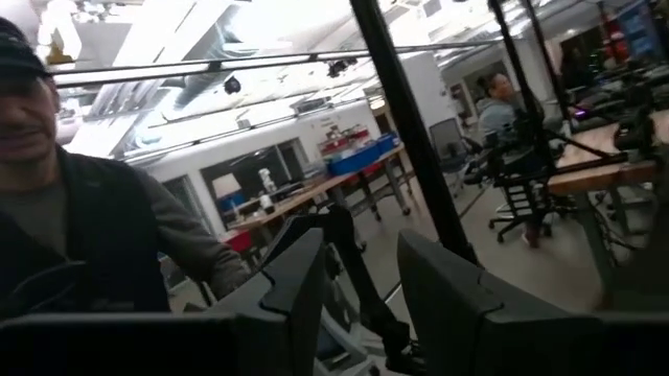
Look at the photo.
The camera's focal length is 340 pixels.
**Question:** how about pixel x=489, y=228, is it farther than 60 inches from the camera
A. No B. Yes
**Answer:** B

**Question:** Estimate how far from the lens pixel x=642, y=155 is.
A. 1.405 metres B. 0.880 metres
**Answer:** A

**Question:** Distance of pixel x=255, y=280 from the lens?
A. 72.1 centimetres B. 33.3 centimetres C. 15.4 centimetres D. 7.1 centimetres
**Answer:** D

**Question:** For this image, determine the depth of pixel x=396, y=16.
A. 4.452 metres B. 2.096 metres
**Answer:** A

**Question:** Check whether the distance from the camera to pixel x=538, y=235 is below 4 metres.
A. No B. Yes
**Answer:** B

